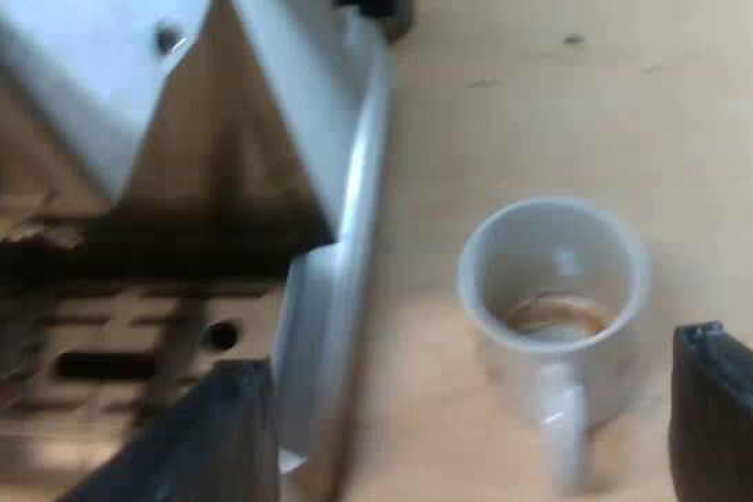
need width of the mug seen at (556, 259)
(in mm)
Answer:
It measures about 79 millimeters.
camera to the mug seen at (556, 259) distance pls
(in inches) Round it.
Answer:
The mug seen at (556, 259) sits about 17 inches away.
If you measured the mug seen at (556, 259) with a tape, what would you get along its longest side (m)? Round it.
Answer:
I make the mug seen at (556, 259) about 0.12 meters.
